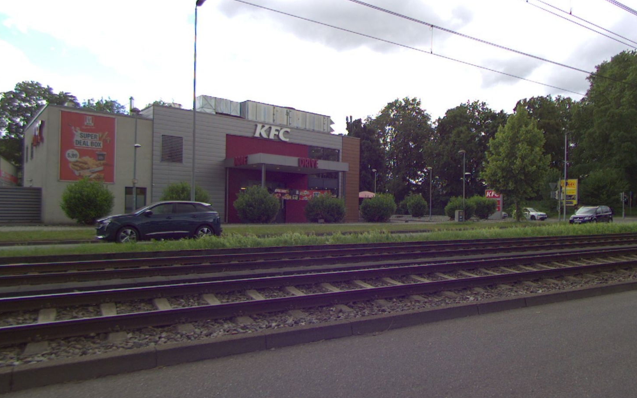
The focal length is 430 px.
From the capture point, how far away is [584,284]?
277 inches

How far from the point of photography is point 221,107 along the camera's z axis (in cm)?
3434

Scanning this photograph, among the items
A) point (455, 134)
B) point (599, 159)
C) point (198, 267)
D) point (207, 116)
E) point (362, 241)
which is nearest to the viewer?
point (198, 267)

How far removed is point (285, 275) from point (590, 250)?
9.32m

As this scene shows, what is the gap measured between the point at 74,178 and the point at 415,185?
198ft

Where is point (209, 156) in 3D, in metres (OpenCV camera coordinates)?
(-8.05, -3.03, 31.99)

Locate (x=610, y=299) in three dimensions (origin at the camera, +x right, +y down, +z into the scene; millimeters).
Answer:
(4557, 1508, 6534)

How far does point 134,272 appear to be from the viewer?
25.8ft

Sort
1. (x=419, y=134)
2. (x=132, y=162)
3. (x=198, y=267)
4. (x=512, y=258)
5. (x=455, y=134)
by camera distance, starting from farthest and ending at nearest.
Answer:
(x=419, y=134), (x=455, y=134), (x=132, y=162), (x=512, y=258), (x=198, y=267)

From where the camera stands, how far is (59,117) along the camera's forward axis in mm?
26162

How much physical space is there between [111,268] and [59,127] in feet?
73.8

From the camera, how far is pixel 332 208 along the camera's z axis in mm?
29994

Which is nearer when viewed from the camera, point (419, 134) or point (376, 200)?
point (376, 200)

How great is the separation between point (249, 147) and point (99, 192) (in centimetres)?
1390

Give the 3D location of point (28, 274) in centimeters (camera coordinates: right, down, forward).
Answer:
(-469, 118, 709)

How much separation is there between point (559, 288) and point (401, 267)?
273 cm

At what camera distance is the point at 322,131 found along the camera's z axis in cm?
3882

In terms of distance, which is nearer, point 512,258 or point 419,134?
point 512,258

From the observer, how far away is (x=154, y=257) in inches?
372

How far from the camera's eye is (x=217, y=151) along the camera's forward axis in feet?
106

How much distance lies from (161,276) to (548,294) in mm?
6111

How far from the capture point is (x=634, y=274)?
800cm

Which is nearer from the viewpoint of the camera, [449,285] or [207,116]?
[449,285]
